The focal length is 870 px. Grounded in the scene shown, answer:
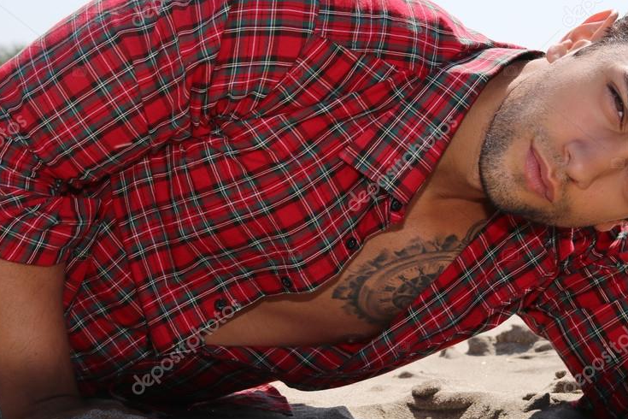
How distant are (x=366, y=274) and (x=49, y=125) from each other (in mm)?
1010

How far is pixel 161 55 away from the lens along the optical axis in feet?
7.16

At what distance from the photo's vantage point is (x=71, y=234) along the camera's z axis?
90.2 inches

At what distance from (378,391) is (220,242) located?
47.3 inches

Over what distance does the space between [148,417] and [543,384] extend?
1660 mm

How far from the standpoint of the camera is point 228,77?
2283 millimetres

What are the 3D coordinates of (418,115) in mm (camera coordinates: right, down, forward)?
(298, -268, 2475)

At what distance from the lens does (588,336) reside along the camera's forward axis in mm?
2828

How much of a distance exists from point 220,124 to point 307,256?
44 centimetres

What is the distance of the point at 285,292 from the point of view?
2570mm

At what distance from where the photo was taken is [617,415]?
9.17ft

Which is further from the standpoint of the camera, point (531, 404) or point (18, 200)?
point (531, 404)

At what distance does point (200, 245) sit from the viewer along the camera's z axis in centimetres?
250

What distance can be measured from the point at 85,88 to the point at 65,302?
745 millimetres

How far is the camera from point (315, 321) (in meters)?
2.68

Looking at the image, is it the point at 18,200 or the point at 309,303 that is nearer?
the point at 18,200

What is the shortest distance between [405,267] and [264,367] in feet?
1.75

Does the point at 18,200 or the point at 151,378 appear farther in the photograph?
the point at 151,378

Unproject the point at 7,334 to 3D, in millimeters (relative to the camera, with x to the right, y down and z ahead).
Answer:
(-793, 324, 2292)

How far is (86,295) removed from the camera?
263cm

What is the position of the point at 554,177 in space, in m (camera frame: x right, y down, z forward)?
(0.67, -0.09, 2.39)
